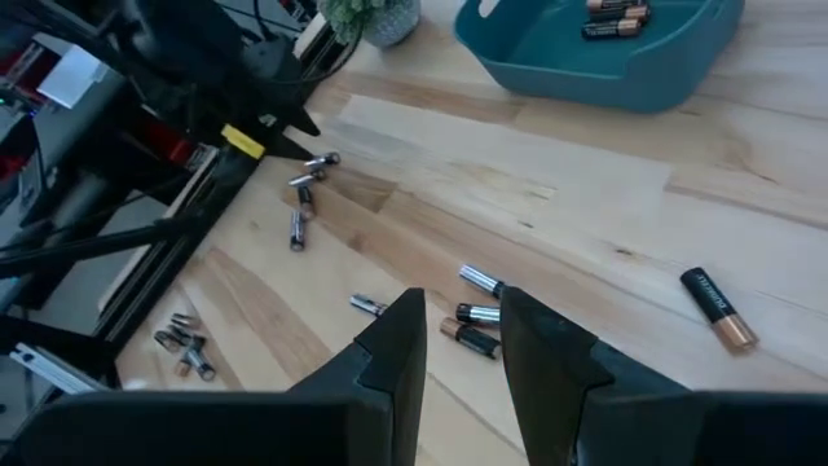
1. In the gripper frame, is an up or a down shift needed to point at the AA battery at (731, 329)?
down
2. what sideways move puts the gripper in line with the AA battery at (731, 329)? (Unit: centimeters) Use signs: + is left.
-16.0
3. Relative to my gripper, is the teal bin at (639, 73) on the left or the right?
right
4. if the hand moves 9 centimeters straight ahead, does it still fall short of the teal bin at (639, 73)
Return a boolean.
true
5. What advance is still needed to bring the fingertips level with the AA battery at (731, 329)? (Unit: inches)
3.9
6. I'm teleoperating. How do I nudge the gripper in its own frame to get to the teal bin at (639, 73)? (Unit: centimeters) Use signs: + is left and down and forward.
(-13.5, -5.9, 20.1)
